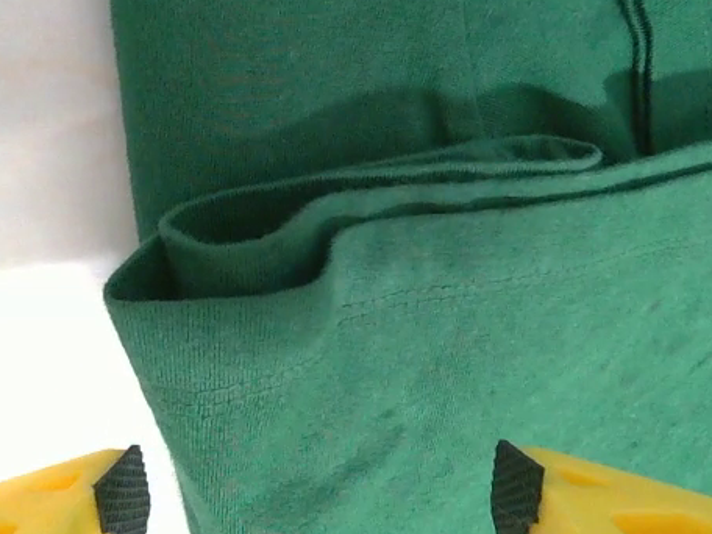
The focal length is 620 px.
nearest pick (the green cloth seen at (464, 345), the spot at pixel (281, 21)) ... The spot at pixel (281, 21)
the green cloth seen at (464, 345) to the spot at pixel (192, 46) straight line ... 8.2 cm
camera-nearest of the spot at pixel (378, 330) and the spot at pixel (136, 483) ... The spot at pixel (136, 483)
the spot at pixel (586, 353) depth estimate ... 16.4 cm
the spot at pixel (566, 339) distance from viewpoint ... 15.4 cm
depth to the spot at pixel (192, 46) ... 9.9 cm
